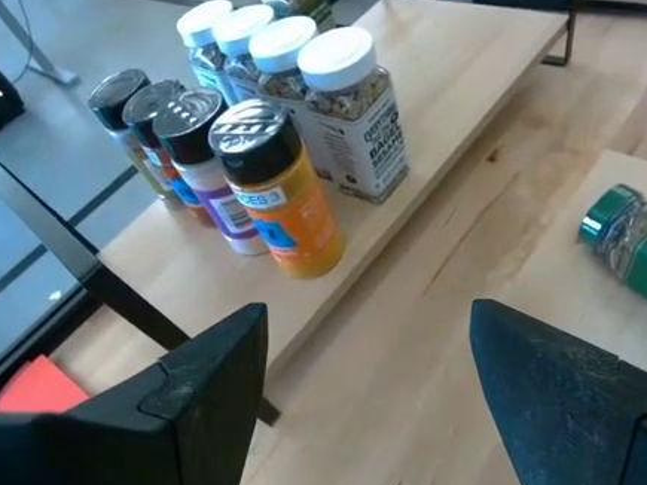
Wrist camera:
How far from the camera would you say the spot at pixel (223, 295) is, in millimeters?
~325 millimeters.
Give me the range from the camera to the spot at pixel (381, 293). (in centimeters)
~34.3 centimeters.
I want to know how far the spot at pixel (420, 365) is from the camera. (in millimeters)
~303 millimeters.
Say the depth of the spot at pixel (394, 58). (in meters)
~0.437 meters.
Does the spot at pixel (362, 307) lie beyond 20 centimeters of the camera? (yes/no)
Yes.
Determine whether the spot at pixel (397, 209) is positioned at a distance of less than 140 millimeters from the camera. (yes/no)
No.
